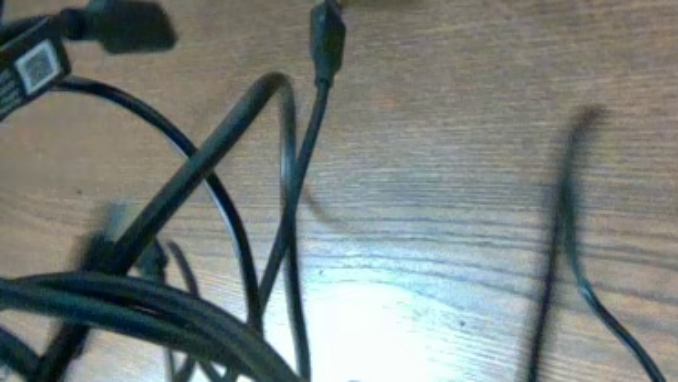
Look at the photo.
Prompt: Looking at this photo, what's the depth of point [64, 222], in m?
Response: Roughly 0.430 m.

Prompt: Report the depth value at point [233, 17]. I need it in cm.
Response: Looks like 27.6 cm.

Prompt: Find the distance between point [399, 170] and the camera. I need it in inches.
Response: Looks like 9.4 in.

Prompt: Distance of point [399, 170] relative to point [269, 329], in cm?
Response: About 12.4 cm, straight-line.

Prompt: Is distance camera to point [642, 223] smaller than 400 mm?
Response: yep

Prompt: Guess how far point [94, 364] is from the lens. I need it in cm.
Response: The depth is 45.5 cm.

